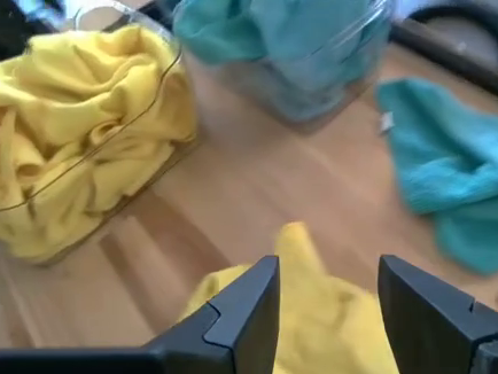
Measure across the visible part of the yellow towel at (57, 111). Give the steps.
Physical span ≈ 19.6 cm
Opposite edges: (49, 34), (73, 243)
Apparent span = sqrt((73 - 49)^2 + (243 - 34)^2) = 210 px
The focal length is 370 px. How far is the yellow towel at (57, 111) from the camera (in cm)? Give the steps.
Depth = focal length * physical span / apparent span = 370 * 19.6 / 210 = 34.5 cm
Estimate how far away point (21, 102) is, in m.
0.31
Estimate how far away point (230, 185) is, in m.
0.39
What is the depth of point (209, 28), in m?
0.36
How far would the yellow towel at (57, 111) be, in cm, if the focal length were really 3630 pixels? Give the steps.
Depth = focal length * physical span / apparent span = 3630 * 19.6 / 210 = 338.8 cm
